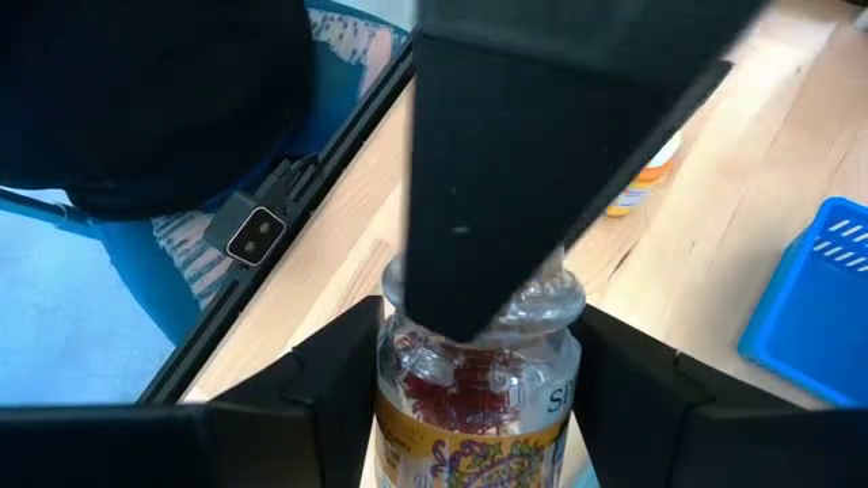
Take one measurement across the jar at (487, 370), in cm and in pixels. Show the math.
Physical span ≈ 3.7 cm
Edge pixels: (377, 370), (577, 370)
Span in the image = 577 − 377 = 200 px
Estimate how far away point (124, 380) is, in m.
1.150
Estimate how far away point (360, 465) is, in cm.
8.4
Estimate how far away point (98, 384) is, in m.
1.158
